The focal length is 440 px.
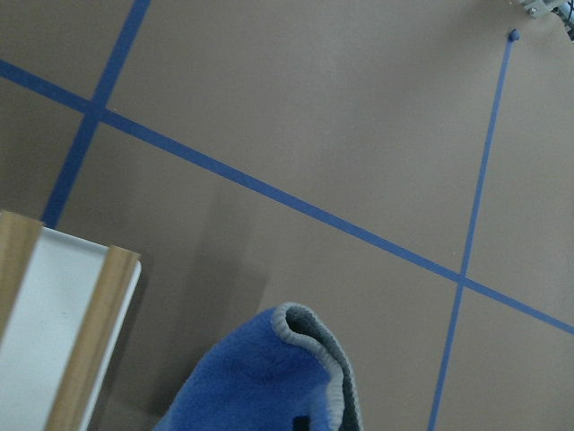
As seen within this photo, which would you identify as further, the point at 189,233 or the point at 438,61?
the point at 438,61

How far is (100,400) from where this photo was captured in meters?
0.307

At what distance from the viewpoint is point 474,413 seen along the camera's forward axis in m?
0.498

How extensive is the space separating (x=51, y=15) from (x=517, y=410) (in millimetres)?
616

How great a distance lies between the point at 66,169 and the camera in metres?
0.303

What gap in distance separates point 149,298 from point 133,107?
14.3 cm

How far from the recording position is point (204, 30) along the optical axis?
357 mm

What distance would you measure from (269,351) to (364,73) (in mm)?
319

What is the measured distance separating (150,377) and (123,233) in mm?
109

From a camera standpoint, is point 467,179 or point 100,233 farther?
point 467,179

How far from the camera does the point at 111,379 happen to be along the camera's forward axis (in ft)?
1.022

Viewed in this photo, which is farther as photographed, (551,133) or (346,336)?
(551,133)

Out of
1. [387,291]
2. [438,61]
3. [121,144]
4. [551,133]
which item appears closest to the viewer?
[121,144]

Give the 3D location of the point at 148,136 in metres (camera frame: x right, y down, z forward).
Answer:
(-0.133, -0.059, 0.331)

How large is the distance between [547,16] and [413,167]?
34.7 centimetres

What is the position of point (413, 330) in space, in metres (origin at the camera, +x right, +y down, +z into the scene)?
(0.093, 0.121, 0.458)

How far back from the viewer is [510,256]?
1.786 ft

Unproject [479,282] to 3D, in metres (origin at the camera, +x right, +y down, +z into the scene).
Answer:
(0.181, 0.078, 0.512)

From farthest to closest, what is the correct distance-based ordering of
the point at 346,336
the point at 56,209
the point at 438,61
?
the point at 438,61, the point at 346,336, the point at 56,209

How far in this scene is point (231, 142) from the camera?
0.365m

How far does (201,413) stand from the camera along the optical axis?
0.234 metres

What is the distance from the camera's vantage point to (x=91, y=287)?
307 mm

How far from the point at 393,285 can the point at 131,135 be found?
0.912 ft
